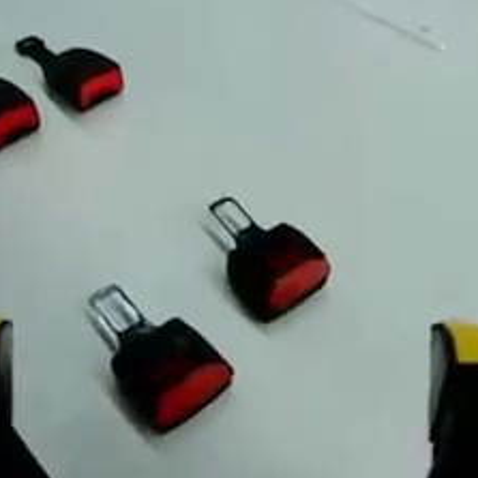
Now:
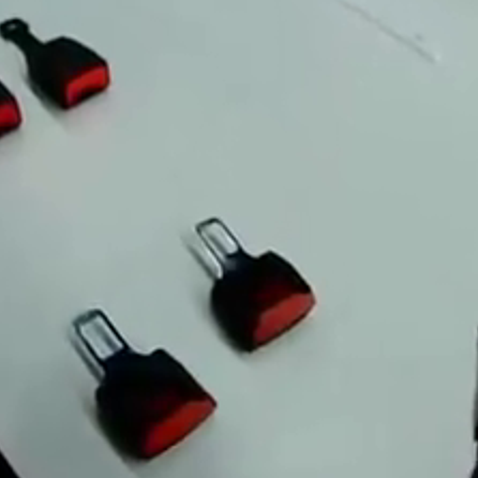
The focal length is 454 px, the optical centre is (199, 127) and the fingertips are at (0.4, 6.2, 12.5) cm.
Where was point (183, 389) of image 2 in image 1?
[199, 357]
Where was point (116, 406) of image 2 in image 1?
[133, 377]
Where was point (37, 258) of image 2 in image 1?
[56, 243]
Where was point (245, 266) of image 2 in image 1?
[258, 239]
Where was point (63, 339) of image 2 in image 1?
[80, 316]
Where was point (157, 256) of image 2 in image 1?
[172, 236]
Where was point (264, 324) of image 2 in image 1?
[280, 291]
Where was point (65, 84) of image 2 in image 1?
[80, 88]
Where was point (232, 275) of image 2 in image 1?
[246, 248]
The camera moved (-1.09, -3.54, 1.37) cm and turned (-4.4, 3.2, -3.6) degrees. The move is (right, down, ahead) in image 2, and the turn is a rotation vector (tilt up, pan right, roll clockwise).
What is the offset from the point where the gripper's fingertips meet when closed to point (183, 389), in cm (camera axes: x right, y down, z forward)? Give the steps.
Match in image 1: (199, 357)
Lens distortion: too large to triangulate
Estimated depth ≈ 20.2 cm
Right of the camera ≈ -0.8 cm
Down from the camera ≈ 13.2 cm
From the fingertips = (right, down, depth) − fingertips = (-0.8, 13.2, 20.2) − (0.4, 6.2, 12.5) = (-1.2, 7.0, 7.7) cm
Would the fingertips close on that exact spot? no
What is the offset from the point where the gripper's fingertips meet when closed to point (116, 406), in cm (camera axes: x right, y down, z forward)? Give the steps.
Match in image 1: (133, 377)
Lens distortion: too large to triangulate
Estimated depth ≈ 19.4 cm
Right of the camera ≈ -4.1 cm
Down from the camera ≈ 14.0 cm
From the fingertips = (right, down, depth) − fingertips = (-4.1, 14.0, 19.4) − (0.4, 6.2, 12.5) = (-4.5, 7.8, 6.9) cm
Would the fingertips close on that exact spot? no
